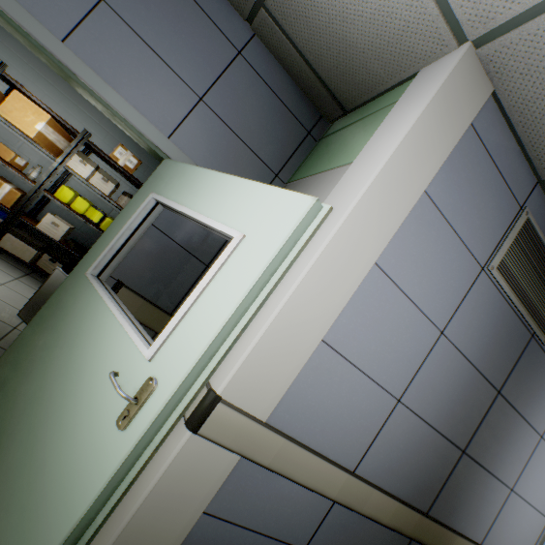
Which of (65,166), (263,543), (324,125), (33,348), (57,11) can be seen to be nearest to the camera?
(263,543)

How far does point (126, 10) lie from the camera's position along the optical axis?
2.11 metres

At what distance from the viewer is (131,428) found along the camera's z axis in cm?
114

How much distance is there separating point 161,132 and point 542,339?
10.5 ft

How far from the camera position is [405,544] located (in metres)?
2.02

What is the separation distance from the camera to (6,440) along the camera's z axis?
1480 millimetres

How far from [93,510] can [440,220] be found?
2.09 metres

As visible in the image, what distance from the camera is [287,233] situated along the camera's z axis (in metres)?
1.26

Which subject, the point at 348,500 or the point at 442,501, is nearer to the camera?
the point at 348,500

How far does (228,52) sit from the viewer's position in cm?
241

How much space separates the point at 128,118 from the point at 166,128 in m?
0.26

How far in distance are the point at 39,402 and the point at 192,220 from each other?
1.22 m

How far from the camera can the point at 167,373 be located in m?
1.19

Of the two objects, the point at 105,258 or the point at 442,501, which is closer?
the point at 105,258

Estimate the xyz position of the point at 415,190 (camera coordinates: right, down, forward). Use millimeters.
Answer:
(735, -422, 1635)

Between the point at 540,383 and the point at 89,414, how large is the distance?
10.1ft

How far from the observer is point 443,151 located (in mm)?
1681

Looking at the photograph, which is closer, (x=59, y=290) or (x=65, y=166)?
(x=59, y=290)

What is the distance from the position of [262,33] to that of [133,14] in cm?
92

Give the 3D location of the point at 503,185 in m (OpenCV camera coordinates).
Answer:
(1.41, -0.53, 1.96)

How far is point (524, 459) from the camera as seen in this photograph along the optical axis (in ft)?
8.14

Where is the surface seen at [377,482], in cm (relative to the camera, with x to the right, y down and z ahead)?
(62, 126, 184)

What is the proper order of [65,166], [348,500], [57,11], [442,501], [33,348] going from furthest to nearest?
[65,166], [442,501], [57,11], [33,348], [348,500]
